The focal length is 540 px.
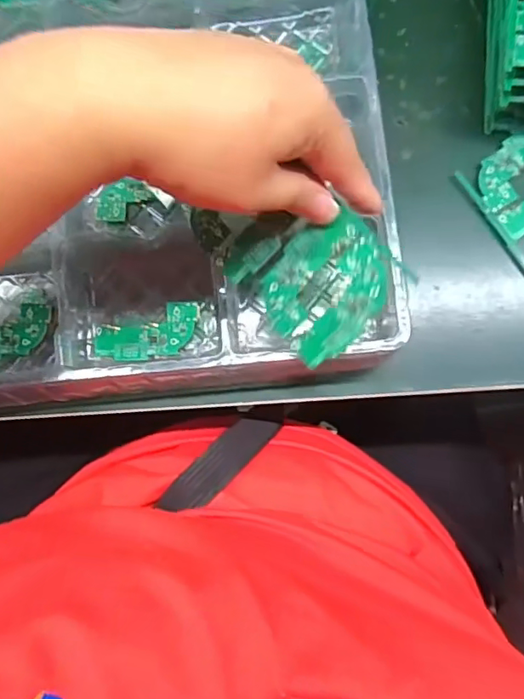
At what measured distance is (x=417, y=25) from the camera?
13.75 inches

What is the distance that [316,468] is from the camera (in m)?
0.354

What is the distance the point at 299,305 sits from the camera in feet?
0.878

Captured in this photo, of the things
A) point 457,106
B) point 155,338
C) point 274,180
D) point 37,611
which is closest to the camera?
point 37,611

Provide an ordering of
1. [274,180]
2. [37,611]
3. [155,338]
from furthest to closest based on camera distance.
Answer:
[155,338]
[274,180]
[37,611]

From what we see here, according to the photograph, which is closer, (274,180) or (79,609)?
(79,609)

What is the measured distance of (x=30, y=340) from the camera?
309 millimetres

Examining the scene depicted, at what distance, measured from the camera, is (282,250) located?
0.267 m

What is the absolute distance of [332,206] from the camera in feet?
0.815

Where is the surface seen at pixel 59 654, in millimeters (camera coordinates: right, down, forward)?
(-65, 97, 171)

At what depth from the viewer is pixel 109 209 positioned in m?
0.317

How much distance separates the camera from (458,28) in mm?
347

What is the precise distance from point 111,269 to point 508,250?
0.238m

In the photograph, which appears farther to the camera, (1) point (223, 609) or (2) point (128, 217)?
(2) point (128, 217)

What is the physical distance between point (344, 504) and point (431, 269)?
0.152m

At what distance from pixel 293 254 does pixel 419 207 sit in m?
0.115

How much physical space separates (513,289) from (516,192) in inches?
2.31

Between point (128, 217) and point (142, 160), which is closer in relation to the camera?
point (142, 160)

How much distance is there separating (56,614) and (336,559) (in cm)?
13.6

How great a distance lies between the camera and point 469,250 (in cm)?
33.5

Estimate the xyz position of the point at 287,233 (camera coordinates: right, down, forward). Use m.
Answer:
(0.011, -0.058, 0.265)

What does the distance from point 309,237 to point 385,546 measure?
18.1 cm

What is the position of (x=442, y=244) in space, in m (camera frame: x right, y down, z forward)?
(0.108, -0.065, 0.336)
